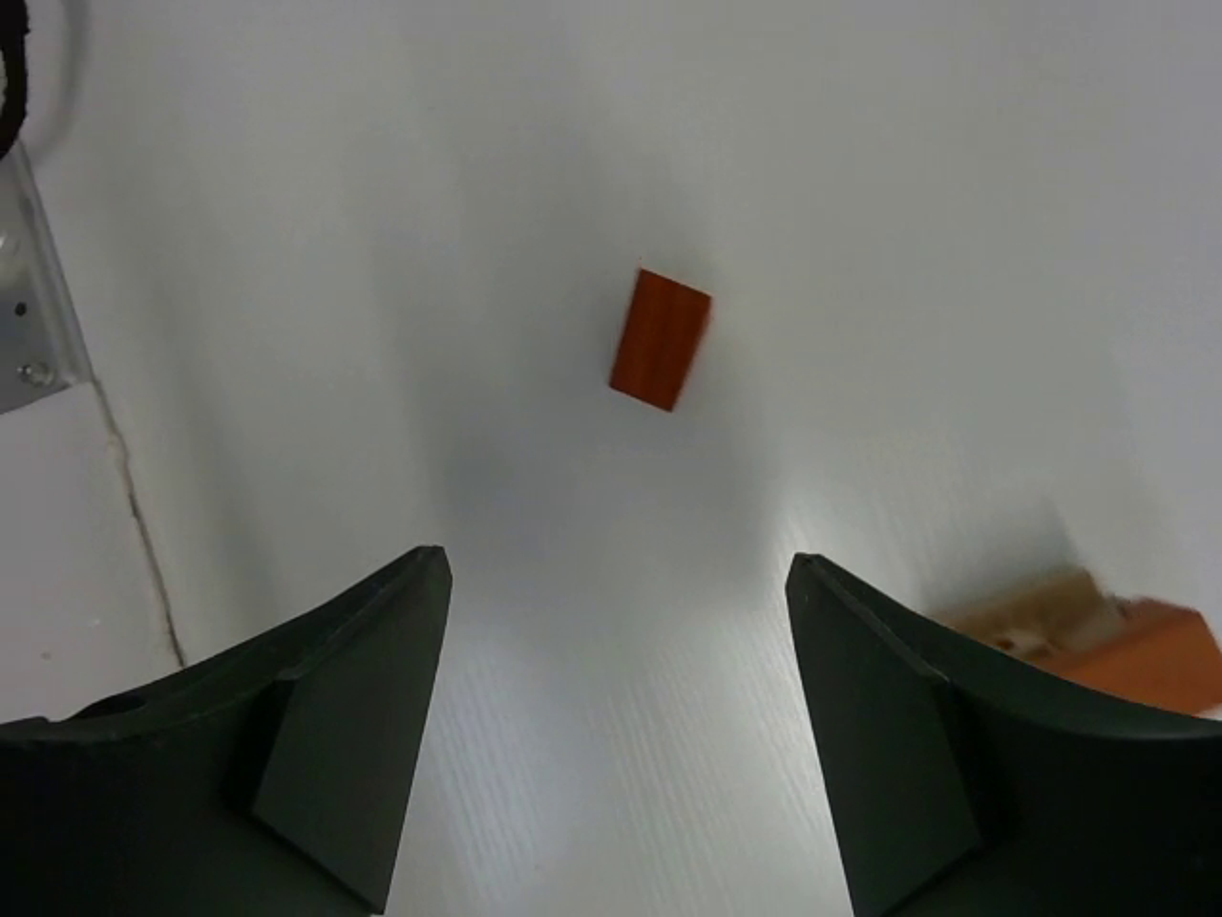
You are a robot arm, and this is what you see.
camera-to-loose reddish-brown block distance = 0.29m
true width of the loose reddish-brown block = 0.03m
